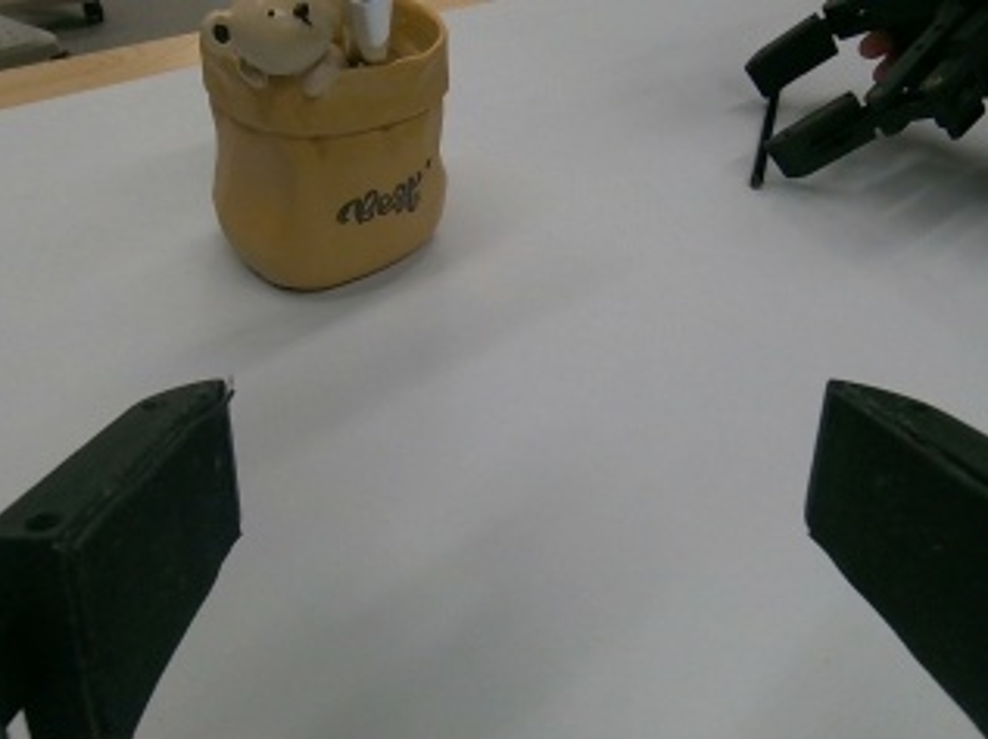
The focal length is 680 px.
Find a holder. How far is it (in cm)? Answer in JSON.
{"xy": [328, 173], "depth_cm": 21.0}
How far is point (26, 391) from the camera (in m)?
0.206
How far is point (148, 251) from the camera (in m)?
0.254
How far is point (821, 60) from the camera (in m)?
0.351
